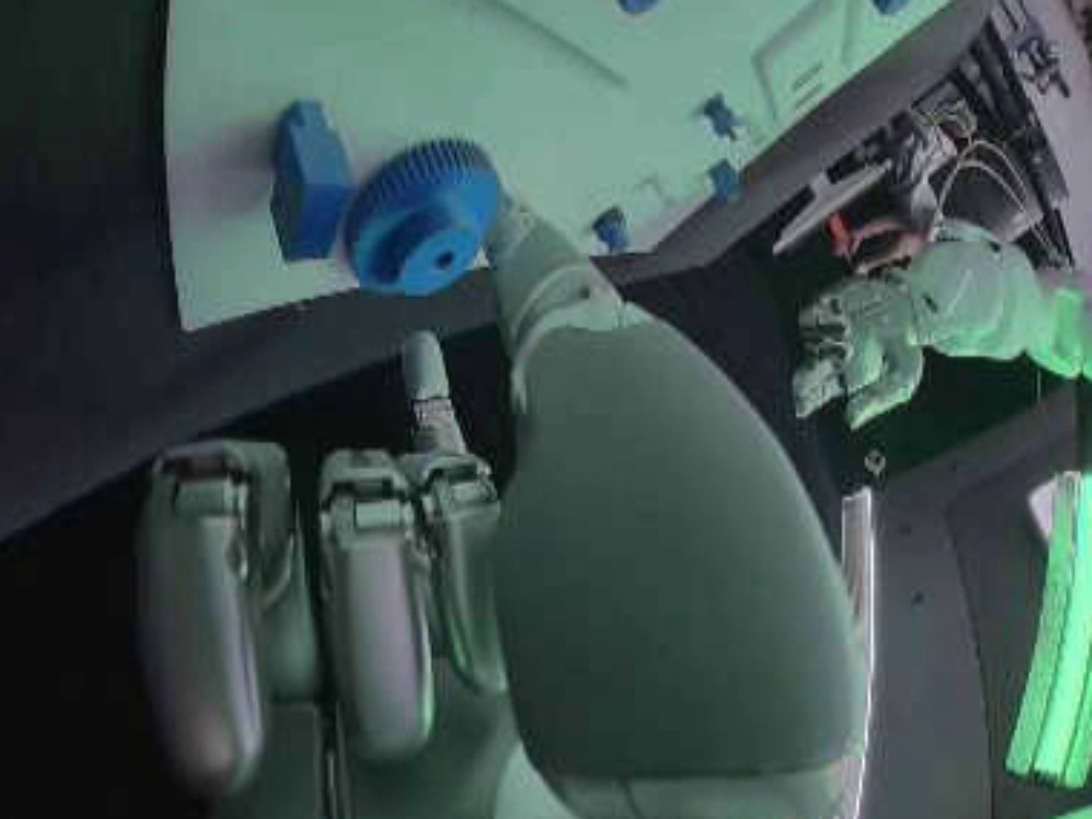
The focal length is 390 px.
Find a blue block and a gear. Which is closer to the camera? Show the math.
Blue block: pixel (311, 182), depth ≈ 6.6 cm
Gear: pixel (420, 214), depth ≈ 11.5 cm
Comparison: 6.6 < 11.5
Closer to the camera: blue block
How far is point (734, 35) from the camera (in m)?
0.127
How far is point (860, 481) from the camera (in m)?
2.223
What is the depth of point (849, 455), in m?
2.257
